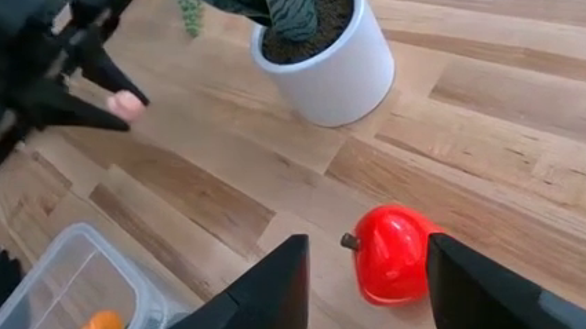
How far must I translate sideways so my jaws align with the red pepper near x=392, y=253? Right 2.3 centimetres.
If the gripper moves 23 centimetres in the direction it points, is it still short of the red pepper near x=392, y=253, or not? Nope.
